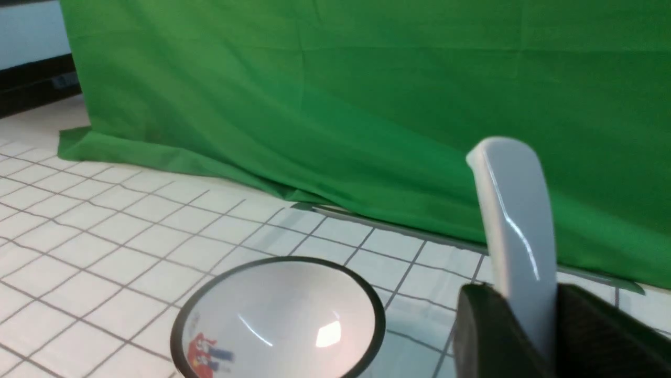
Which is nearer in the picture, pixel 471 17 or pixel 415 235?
pixel 471 17

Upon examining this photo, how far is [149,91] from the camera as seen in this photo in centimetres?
52.8

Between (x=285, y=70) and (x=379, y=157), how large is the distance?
119 millimetres

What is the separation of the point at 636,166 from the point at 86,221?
464mm

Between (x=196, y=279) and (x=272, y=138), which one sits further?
(x=272, y=138)

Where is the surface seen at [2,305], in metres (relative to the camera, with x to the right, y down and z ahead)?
(-0.252, 0.079, 0.349)

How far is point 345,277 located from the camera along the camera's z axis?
0.939 ft

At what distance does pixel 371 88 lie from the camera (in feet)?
1.327

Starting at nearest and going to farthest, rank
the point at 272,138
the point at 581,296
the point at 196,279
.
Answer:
the point at 581,296
the point at 196,279
the point at 272,138

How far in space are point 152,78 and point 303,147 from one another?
19.7 cm

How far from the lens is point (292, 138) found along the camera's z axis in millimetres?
456

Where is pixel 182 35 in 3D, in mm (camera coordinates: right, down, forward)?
(-163, -162, 478)

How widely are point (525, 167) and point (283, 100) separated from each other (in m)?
0.354

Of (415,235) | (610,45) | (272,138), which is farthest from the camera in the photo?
(272,138)

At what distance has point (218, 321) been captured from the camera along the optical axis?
0.275m

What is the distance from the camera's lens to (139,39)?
1.657 ft

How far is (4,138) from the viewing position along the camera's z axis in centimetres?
64.0

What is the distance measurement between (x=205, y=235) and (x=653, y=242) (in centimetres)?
35.5

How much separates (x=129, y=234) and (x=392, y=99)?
0.858 ft

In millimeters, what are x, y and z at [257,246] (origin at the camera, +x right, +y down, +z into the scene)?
(-75, 42, 405)

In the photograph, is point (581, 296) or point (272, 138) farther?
point (272, 138)

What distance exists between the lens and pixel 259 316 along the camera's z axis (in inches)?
11.36

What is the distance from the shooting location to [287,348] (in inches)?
10.91
